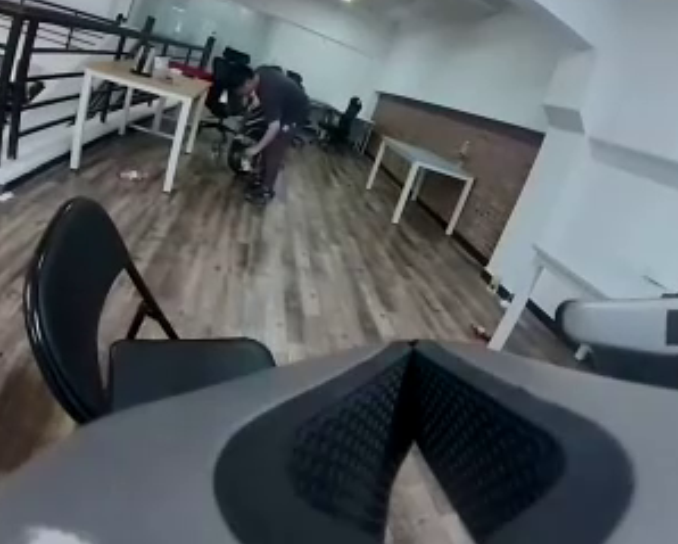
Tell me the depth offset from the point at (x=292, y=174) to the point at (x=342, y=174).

Roughly 2.6 ft.

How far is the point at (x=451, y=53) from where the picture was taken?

It's about 13.0 ft away.

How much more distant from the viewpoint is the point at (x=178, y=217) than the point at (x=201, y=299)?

About 1.8 ft.

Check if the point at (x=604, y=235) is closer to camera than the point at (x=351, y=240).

Yes

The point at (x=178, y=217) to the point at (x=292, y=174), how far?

~6.4 ft

